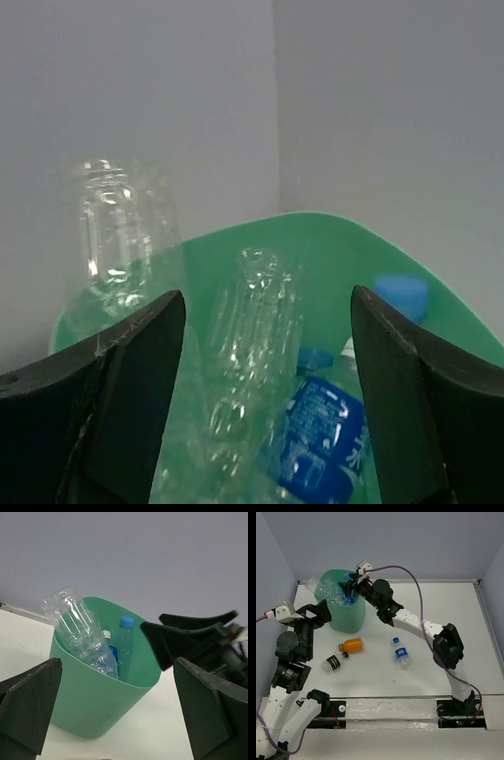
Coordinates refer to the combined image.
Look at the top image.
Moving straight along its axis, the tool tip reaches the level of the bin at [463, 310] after 4.5 centimeters.
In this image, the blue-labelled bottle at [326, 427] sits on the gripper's right.
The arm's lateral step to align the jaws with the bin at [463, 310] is 10.6 centimeters to the right.
